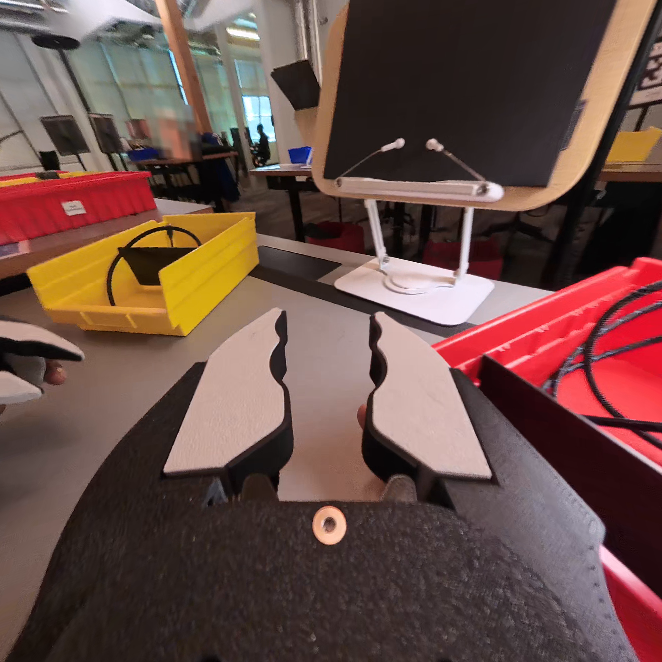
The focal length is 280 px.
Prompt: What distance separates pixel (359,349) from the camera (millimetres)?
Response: Approx. 346 mm.

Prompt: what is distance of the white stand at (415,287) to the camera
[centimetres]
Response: Approx. 44.3 cm.

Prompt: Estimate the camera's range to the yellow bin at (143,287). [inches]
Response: Approx. 20.8 in.

